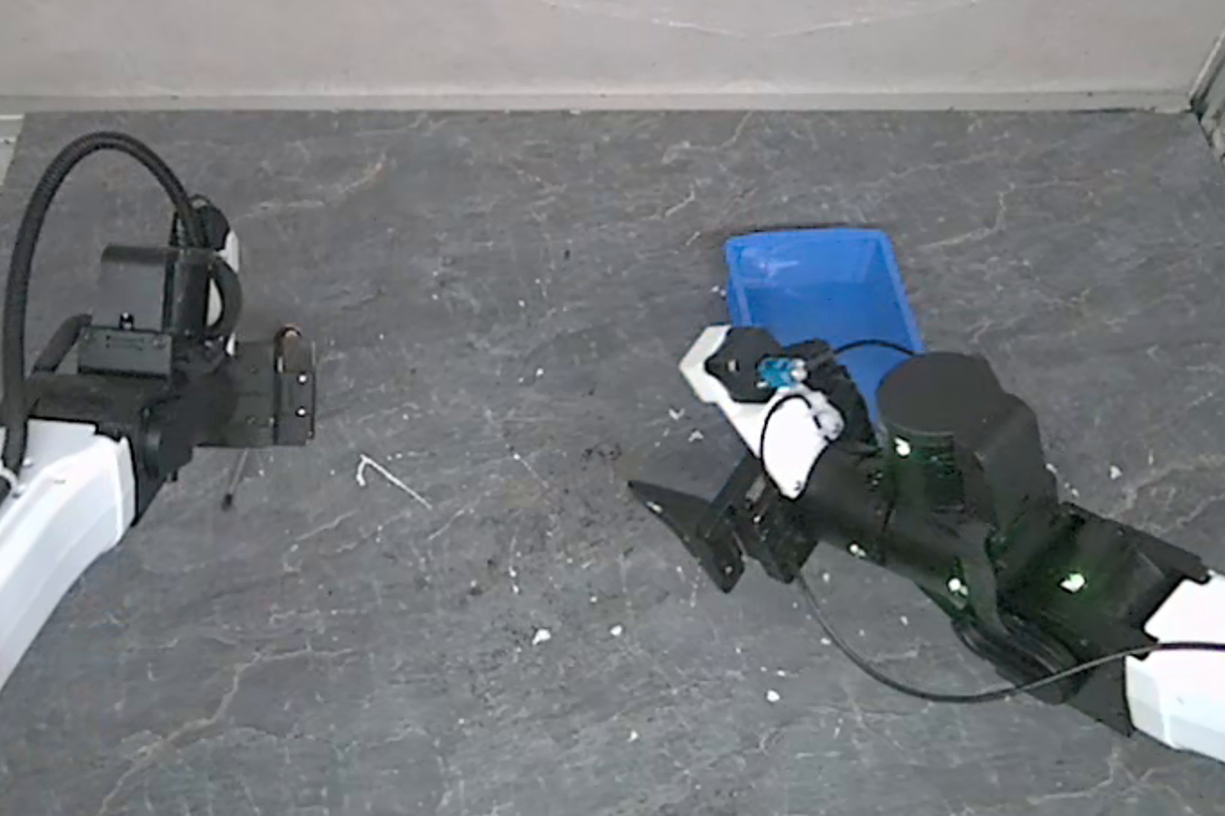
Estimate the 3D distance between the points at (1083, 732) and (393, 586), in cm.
47.6
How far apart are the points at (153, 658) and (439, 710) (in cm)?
20.1
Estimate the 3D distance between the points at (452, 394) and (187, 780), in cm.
33.2
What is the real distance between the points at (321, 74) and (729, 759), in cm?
71.9
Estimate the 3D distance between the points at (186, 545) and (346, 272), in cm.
26.4
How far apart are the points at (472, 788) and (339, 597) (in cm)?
16.1
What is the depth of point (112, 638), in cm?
90.7
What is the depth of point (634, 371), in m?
1.050
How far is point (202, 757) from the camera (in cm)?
85.8
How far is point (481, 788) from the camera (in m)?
0.845
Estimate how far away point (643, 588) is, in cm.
93.2
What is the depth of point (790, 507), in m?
0.696
